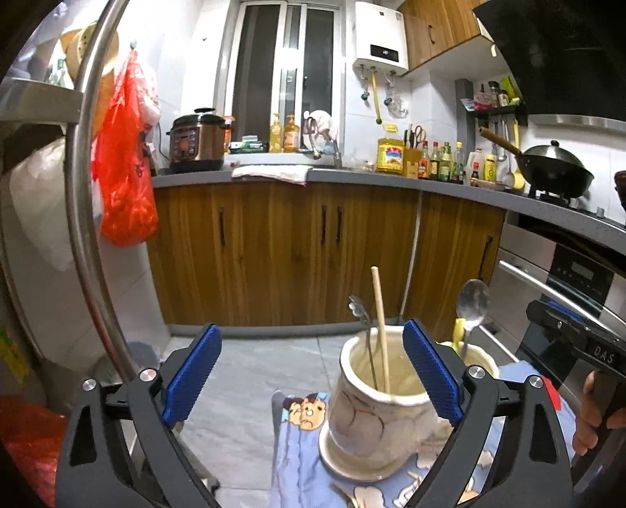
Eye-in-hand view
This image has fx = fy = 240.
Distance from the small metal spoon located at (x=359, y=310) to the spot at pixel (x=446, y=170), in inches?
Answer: Straight line: 51.8 in.
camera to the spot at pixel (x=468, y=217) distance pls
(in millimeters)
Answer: Roughly 685 mm from the viewpoint.
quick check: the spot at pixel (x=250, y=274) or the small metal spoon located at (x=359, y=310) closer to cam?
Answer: The closer one is the small metal spoon located at (x=359, y=310).
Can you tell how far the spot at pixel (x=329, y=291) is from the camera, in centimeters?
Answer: The depth is 107.1 cm.
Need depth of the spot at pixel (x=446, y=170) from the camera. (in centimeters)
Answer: It's 115.3 cm away.
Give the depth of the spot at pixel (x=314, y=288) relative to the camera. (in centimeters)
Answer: The camera is 105.4 cm from the spot at pixel (x=314, y=288).
